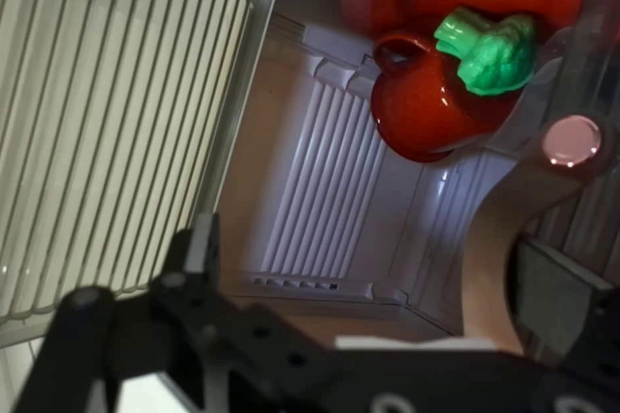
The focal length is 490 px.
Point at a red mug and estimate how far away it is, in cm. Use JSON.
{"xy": [433, 117], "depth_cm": 36.7}
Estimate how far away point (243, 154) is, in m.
0.384
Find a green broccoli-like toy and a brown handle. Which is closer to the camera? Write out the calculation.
Green broccoli-like toy: at (492, 46), depth ≈ 31.0 cm
Brown handle: at (398, 36), depth ≈ 36.0 cm
Depths: 31.0 < 36.0
Closer to the camera: green broccoli-like toy
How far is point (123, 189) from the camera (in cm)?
26.2
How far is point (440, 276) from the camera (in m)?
0.503
